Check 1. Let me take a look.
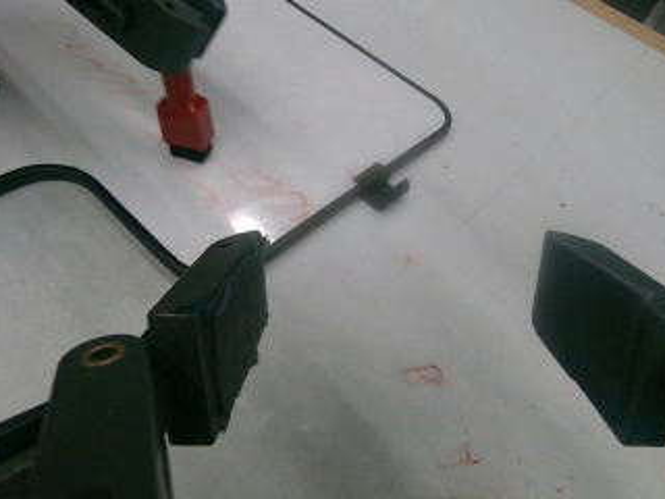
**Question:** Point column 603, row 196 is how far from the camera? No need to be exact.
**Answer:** 22 centimetres

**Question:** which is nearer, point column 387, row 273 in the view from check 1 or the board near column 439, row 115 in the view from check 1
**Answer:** Point column 387, row 273 in the view from check 1

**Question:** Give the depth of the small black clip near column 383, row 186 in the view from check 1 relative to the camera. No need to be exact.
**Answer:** 19 centimetres

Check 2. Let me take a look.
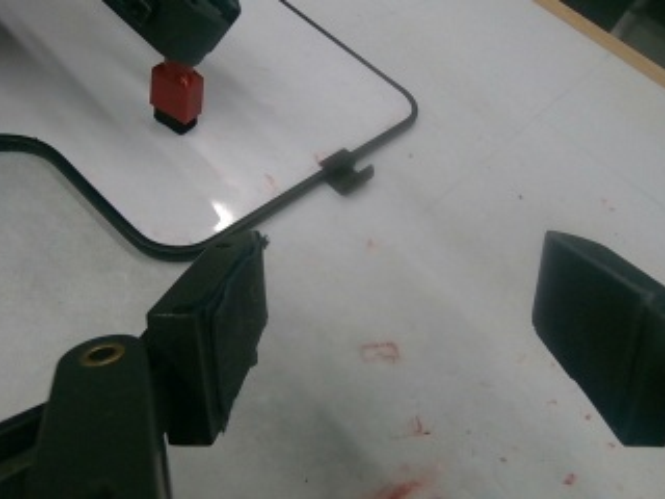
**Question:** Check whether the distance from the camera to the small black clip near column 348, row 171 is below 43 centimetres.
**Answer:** Yes

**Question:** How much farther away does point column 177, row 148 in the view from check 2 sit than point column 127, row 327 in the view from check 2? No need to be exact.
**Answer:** 4 centimetres

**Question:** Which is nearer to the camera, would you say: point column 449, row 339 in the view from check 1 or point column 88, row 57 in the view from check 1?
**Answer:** Point column 449, row 339 in the view from check 1

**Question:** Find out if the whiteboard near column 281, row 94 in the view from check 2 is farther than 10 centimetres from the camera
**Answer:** Yes

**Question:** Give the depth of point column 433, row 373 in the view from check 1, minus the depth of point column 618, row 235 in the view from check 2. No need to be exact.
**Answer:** -7 centimetres

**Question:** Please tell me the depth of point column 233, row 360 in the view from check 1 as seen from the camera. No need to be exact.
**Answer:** 8 centimetres

